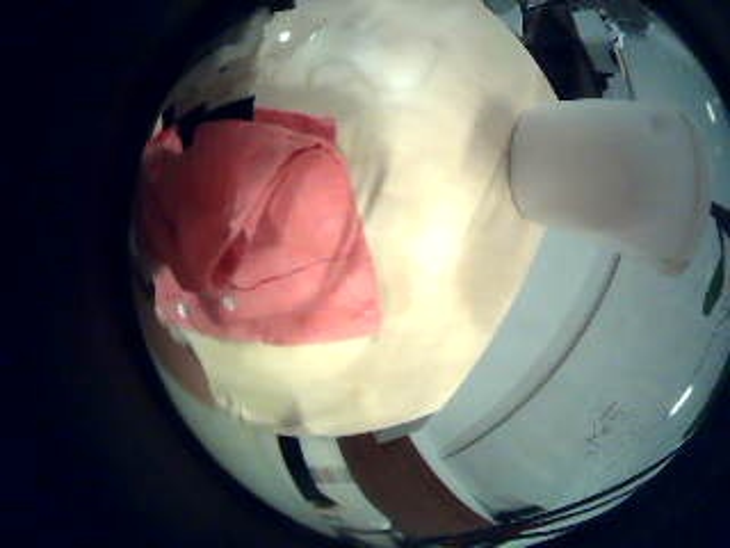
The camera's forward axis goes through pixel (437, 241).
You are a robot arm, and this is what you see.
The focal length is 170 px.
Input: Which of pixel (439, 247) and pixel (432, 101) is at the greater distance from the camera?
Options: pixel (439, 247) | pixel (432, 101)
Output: pixel (439, 247)
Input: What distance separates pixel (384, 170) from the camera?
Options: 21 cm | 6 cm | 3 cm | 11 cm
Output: 11 cm
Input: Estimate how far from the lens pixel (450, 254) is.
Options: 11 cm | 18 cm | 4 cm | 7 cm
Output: 18 cm
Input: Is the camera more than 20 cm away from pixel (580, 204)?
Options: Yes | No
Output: No
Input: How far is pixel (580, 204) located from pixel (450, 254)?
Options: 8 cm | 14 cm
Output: 14 cm
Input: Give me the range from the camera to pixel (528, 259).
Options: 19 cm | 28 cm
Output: 28 cm
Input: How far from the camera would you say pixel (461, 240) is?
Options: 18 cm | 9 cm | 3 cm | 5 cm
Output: 18 cm
